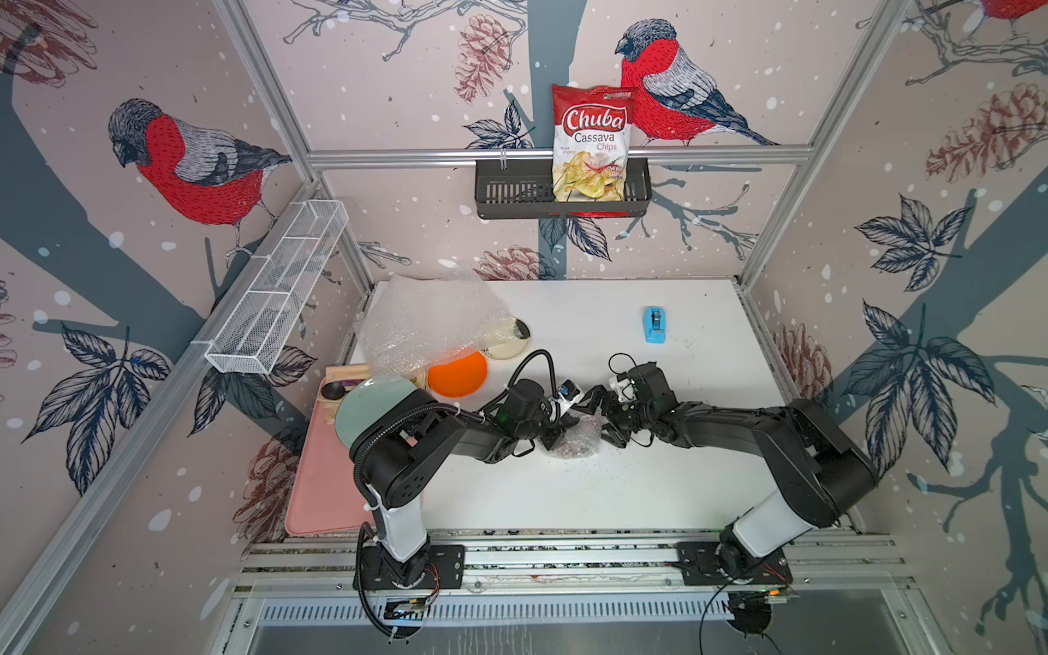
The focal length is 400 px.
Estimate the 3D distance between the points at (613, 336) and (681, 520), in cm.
46.5
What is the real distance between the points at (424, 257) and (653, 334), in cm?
70.7
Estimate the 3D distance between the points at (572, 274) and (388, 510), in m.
0.896
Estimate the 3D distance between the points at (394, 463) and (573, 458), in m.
0.472
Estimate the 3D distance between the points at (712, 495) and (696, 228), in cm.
70.2
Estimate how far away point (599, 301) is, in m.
1.183
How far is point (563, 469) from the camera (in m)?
0.867
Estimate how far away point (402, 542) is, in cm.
60.3
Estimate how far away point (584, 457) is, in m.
0.866
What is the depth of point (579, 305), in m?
1.165
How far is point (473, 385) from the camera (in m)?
0.986
